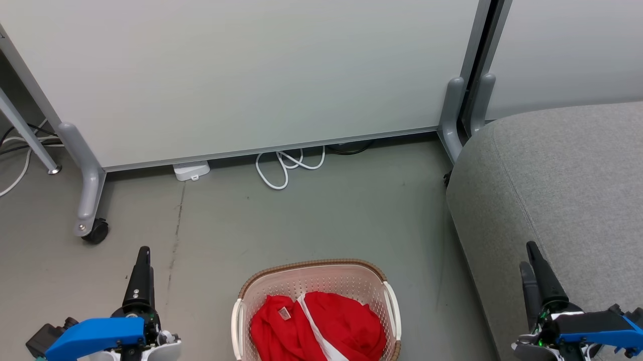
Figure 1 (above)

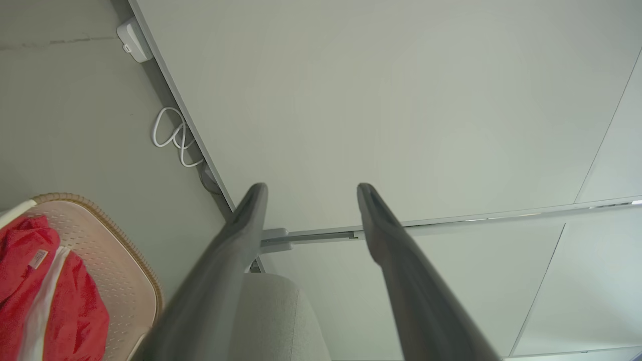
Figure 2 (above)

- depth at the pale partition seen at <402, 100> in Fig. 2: 0.657 m
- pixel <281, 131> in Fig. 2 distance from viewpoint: 0.725 m
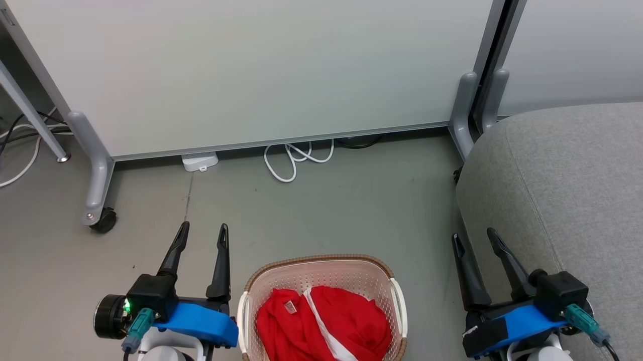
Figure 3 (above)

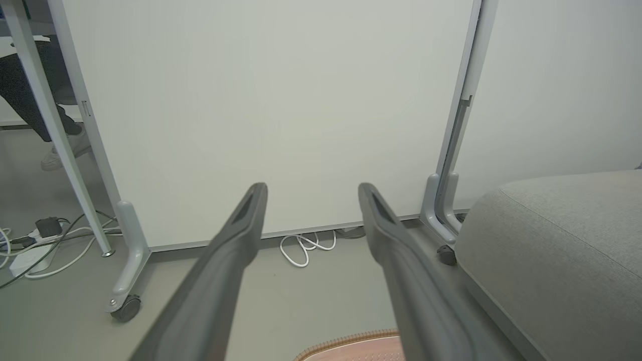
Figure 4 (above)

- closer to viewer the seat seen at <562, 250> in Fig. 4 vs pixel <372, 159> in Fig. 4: the seat seen at <562, 250> in Fig. 4
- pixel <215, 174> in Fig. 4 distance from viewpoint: 0.682 m
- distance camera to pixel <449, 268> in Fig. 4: 0.766 m
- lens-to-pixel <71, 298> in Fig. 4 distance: 0.646 m
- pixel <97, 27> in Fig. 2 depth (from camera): 0.534 m
